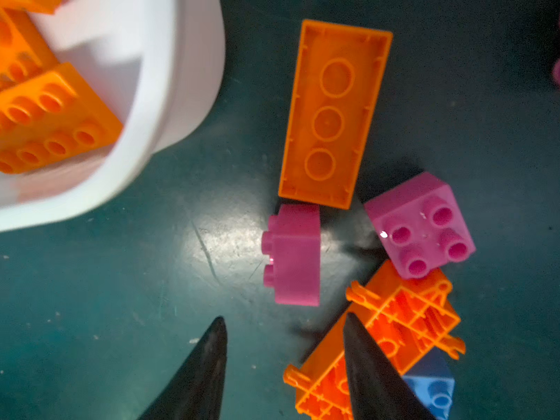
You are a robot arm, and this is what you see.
<question>To line up the gripper with the pink brick at [415, 215], which way, right or left, should the gripper be moved in the camera's view?</question>
<answer>right</answer>
<question>In a mirror-image copy of the picture, is the orange brick at [4, 54] farther left than the pink brick at [415, 215]?</question>
<answer>no</answer>
<question>If the orange brick at [4, 54] had been mistakenly moved to exactly where the orange lego at [342, 54] is, which way would it need to go back in the image, right or left?</question>
<answer>left</answer>
